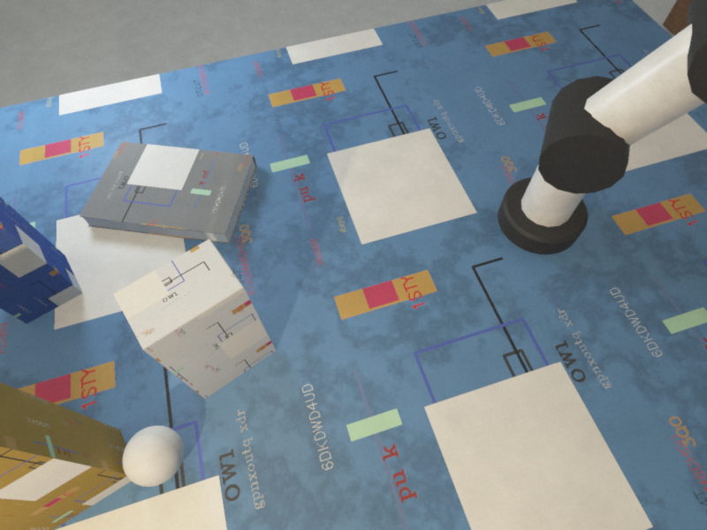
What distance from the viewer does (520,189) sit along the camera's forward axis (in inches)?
23.89

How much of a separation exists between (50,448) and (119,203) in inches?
14.48

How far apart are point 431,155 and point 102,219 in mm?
476

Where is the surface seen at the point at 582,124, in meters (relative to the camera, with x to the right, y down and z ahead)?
(0.223, -0.137, 0.442)

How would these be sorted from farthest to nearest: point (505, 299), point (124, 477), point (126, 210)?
point (126, 210) > point (505, 299) > point (124, 477)

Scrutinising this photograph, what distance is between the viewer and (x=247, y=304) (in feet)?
1.376

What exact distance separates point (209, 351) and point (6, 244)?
24.5 centimetres

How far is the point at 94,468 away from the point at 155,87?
0.626m

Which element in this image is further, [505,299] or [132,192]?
[132,192]

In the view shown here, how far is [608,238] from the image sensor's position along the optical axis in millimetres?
607

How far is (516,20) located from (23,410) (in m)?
0.943

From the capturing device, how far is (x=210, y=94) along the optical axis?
767mm

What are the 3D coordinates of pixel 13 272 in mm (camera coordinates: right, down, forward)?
(-373, 8, 498)

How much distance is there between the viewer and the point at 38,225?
0.638 meters

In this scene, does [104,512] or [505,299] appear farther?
[505,299]

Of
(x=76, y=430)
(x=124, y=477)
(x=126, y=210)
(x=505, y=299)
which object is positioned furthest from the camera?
(x=126, y=210)

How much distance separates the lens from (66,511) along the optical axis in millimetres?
434

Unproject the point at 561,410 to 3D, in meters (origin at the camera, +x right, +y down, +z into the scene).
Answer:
(0.228, 0.159, 0.497)

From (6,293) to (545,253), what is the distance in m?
0.649

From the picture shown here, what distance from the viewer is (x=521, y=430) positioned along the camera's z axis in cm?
48.8

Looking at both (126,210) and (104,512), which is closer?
(104,512)

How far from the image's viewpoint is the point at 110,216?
2.014ft

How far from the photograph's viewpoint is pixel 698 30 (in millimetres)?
350
